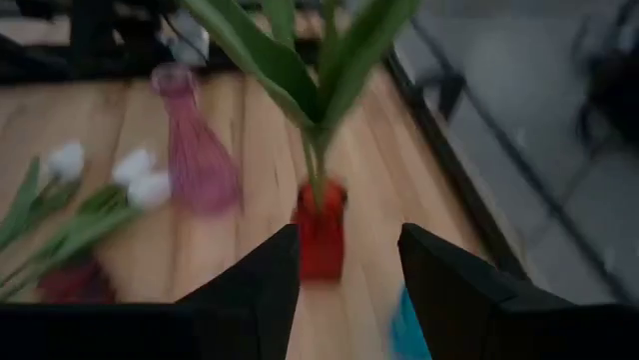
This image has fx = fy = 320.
**How far off is the green leaf at x=263, y=56 from the fingertips in each gripper direction (centimetres)?**
3.4 centimeters left, 5.7 centimeters up and 3.7 centimeters forward to reach the green leaf at x=263, y=56.

**Along the approach vector, what's the offset from the TCP to the purple vase at x=203, y=171 (centimetres)?**
Roughly 18.9 centimeters ahead of the tips.

**lateral offset of the purple vase at x=203, y=171 from the gripper fingers (centimetres)?**
12.2 centimeters left to line up with the purple vase at x=203, y=171.

